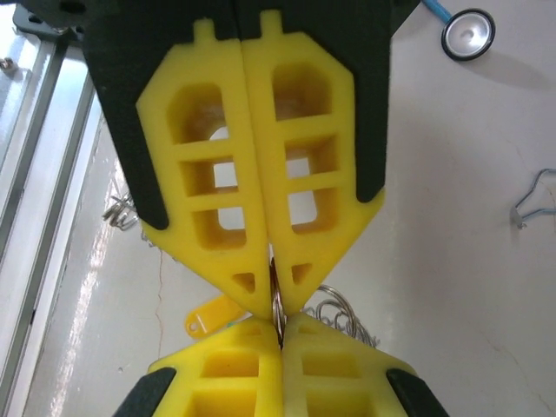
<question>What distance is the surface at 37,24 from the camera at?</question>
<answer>10.4 inches</answer>
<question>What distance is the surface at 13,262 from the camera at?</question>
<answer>9.4 inches</answer>
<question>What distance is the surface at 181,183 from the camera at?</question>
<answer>2.7 inches</answer>
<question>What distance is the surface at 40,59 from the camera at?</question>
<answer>10.5 inches</answer>
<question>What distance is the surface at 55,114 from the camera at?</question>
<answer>10.3 inches</answer>
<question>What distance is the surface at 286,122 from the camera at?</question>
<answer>2.5 inches</answer>
